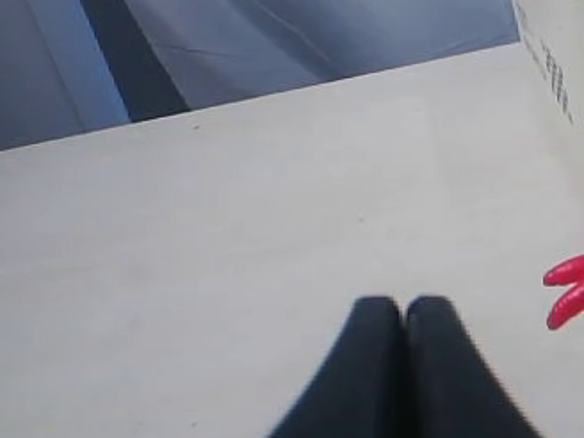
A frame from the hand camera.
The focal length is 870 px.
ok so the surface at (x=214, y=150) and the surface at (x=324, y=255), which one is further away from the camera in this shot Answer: The surface at (x=214, y=150).
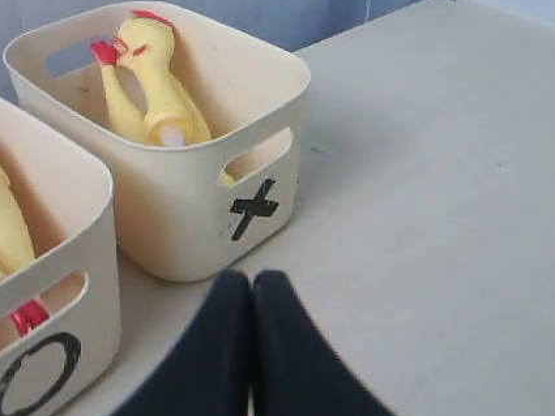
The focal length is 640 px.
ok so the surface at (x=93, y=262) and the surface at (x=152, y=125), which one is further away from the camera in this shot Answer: The surface at (x=152, y=125).
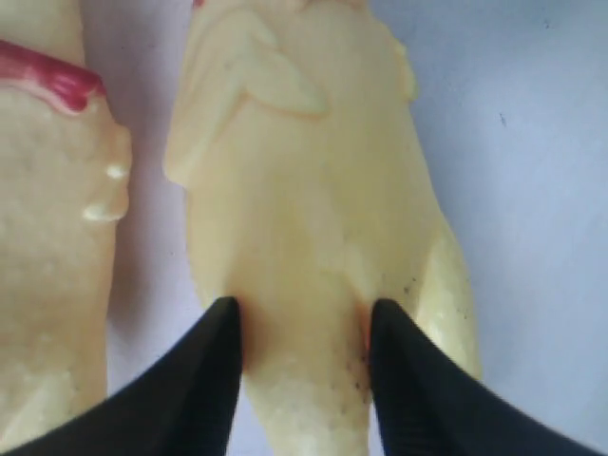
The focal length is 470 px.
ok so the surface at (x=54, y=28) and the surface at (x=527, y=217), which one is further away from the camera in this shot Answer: The surface at (x=527, y=217).
